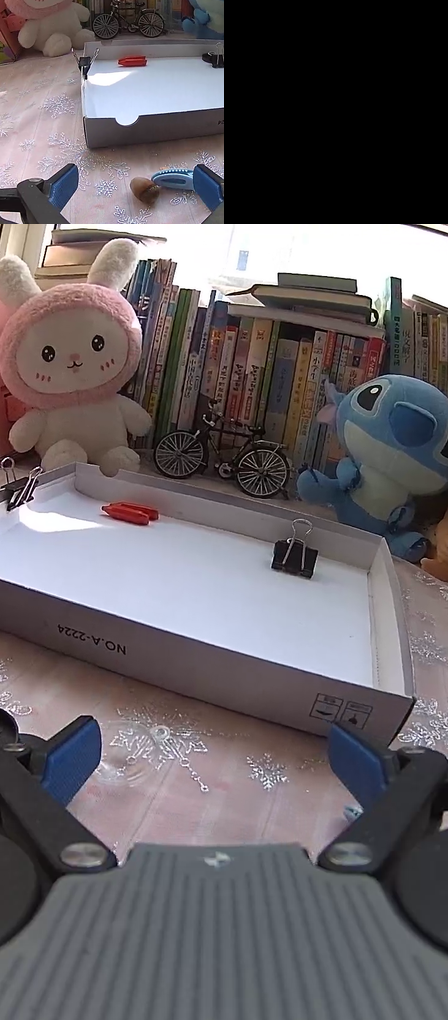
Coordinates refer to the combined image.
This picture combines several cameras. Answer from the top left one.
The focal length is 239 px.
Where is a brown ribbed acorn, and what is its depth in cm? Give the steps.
Position in the image: (146, 189)
Opposite edges: (131, 180), (155, 199)
Apparent size = √((155 − 131)² + (199 − 180)²) = 31 px
True size ≈ 2.3 cm
Depth = focal length × true size ÷ apparent size = 239 × 2.3 ÷ 31 = 17.7 cm
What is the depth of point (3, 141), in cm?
22.0
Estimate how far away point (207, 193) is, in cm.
11.3
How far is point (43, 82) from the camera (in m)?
0.33
